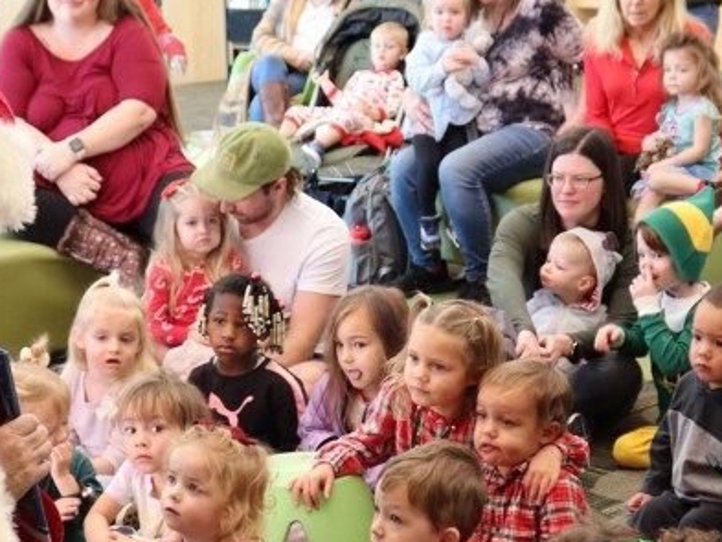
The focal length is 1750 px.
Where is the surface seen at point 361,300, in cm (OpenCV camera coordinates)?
(0, 7, 407)

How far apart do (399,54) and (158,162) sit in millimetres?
1538

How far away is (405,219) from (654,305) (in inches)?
73.3

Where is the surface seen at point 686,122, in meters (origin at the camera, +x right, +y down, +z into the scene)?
(1.04, -0.47, 5.69)

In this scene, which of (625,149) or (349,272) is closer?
(349,272)

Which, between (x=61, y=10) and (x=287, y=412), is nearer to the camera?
(x=287, y=412)

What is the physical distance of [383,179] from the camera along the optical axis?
640 centimetres

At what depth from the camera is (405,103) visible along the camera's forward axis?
20.6 ft

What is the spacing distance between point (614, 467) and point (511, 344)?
0.50m

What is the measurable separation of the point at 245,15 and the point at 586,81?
5.08 metres

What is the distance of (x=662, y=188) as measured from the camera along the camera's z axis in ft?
18.1

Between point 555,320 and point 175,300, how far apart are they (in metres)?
1.04

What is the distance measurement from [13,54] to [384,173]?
62.4 inches

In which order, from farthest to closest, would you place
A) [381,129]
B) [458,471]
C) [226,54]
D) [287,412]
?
[226,54], [381,129], [287,412], [458,471]

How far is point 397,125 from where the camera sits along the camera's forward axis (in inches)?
259

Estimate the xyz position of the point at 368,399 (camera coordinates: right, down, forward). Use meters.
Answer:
(0.02, 0.30, 4.15)

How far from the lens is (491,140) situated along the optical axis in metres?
5.96

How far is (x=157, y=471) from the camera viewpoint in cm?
347

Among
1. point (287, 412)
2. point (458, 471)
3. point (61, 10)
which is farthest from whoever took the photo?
point (61, 10)

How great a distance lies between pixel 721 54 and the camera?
985 cm

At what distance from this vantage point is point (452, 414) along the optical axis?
3.60 m

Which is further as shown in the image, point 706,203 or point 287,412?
point 706,203

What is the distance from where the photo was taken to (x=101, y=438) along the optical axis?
4.09 meters
